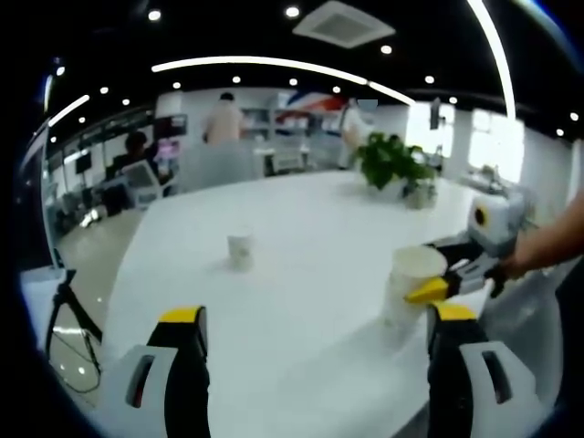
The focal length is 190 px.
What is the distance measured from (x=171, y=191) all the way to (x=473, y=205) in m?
2.194

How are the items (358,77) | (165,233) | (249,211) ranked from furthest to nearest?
(358,77), (249,211), (165,233)

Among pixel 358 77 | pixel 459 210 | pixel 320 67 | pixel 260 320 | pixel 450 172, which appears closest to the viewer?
pixel 260 320

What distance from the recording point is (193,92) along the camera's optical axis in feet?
11.050

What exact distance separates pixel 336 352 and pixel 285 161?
9.717 ft

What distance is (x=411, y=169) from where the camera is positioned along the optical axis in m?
0.727

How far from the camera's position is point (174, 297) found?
0.980 feet

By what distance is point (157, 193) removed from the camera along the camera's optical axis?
1473mm

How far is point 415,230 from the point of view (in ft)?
1.944

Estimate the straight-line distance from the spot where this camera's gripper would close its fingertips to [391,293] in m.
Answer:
0.149

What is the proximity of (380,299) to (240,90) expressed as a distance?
5.557 metres

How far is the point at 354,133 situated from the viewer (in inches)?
59.75

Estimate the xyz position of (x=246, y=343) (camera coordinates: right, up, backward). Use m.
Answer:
(-0.097, -0.178, -0.241)

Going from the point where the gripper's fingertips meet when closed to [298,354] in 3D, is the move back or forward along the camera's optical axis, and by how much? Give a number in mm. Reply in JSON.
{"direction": "forward", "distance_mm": 108}

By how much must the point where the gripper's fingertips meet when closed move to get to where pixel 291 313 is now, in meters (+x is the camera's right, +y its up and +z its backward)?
(-0.031, -0.099, -0.179)

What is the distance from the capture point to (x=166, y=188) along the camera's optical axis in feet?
5.023

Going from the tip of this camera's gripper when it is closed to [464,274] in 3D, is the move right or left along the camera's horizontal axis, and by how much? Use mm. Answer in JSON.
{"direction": "right", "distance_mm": 181}

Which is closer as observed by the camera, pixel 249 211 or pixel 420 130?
pixel 249 211

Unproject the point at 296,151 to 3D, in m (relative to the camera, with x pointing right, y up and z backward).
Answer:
(-0.250, 1.166, -2.971)

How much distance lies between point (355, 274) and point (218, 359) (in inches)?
12.24

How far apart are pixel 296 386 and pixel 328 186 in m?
0.948

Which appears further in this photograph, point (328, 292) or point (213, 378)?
point (328, 292)

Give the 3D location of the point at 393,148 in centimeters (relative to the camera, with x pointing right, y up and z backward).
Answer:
(35.0, 32.6, -73.5)

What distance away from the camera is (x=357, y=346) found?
9.61 inches

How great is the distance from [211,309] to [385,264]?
1.262ft

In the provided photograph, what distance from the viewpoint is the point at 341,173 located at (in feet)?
4.546
